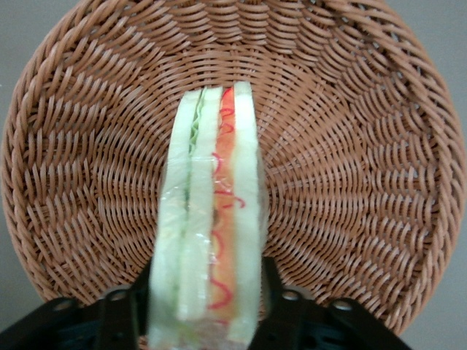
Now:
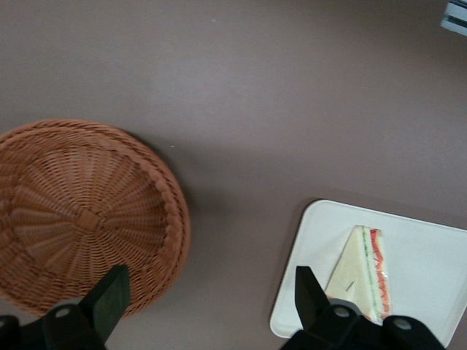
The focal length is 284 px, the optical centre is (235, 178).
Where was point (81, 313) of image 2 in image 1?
on the gripper
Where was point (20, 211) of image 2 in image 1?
[115, 135]
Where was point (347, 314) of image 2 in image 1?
on the gripper
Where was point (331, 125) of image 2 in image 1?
out of view
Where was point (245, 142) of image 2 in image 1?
out of view
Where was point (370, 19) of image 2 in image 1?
out of view
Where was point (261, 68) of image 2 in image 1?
out of view
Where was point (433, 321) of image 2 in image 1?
out of view
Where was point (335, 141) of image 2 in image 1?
out of view
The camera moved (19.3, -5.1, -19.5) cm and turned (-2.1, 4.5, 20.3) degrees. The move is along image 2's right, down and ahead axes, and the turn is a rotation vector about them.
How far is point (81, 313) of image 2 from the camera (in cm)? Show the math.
In image 1: it moves with the camera, so can't triangulate
Depth ≈ 10.7 cm
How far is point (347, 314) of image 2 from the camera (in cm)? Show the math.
In image 1: it moves with the camera, so can't triangulate
Depth ≈ 10.1 cm
